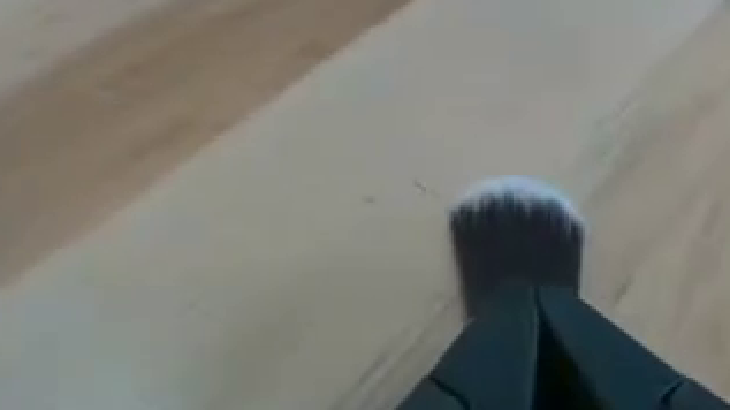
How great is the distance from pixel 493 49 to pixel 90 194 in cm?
7.6

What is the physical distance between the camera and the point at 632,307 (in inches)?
4.83

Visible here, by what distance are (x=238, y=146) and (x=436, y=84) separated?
0.125ft

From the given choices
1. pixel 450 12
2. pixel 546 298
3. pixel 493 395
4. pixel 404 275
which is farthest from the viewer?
pixel 450 12

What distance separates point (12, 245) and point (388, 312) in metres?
0.055

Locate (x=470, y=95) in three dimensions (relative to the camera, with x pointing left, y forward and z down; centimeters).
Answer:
(-2.0, 13.8, -2.0)

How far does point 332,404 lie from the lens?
4.33 inches

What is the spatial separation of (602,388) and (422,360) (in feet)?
0.152

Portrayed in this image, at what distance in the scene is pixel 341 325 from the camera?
0.115 meters

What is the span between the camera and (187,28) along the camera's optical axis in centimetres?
13.6

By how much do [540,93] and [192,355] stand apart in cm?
7.8

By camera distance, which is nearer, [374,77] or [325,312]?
[325,312]

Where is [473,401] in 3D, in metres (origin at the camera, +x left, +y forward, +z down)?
(-0.010, 0.069, 0.018)

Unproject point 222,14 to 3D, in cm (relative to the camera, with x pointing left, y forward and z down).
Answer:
(2.5, 13.8, -3.4)

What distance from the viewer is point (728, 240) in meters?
0.131

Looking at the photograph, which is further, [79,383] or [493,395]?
[79,383]

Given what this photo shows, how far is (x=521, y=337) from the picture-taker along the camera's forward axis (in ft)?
0.277

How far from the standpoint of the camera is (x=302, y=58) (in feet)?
0.448

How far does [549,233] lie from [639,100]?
39 millimetres

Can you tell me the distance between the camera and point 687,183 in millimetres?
136

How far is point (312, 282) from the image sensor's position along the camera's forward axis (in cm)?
11.8

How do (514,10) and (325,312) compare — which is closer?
(325,312)

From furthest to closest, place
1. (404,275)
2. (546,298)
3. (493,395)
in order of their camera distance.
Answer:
1. (404,275)
2. (546,298)
3. (493,395)
